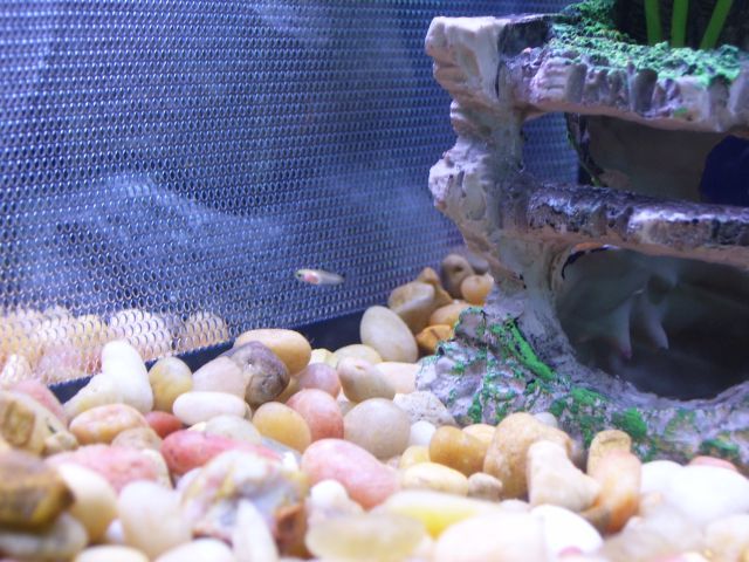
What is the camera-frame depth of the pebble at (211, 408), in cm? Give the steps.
Opposite edges: (172, 413), (247, 403)
Real size across the view ~ 2.1 cm
Size in pixels = sqrt((247 - 172)**2 + (413 - 403)**2) = 76 px
Focal length ~ 1510 px
Depth = focal length * real size / size in pixels = 1510 * 2.1 / 76 = 41.7 cm
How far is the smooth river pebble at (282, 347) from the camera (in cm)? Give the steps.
Opposite edges: (240, 334), (306, 367)
Real size across the view ~ 2.3 cm
Size in pixels = sqrt((306 - 240)**2 + (367 - 334)**2) = 74 px
Depth = focal length * real size / size in pixels = 1510 * 2.3 / 74 = 46.9 cm
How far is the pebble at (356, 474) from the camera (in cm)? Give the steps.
Opposite edges: (306, 449), (395, 492)
Real size across the view ~ 2.4 cm
Size in pixels = sqrt((395 - 306)**2 + (492 - 449)**2) = 99 px
Depth = focal length * real size / size in pixels = 1510 * 2.4 / 99 = 36.6 cm
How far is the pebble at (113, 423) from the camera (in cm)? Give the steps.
Opposite edges: (74, 436), (137, 409)
Real size across the view ~ 1.8 cm
Size in pixels = sqrt((137 - 74)**2 + (436 - 409)**2) = 69 px
Depth = focal length * real size / size in pixels = 1510 * 1.8 / 69 = 39.4 cm
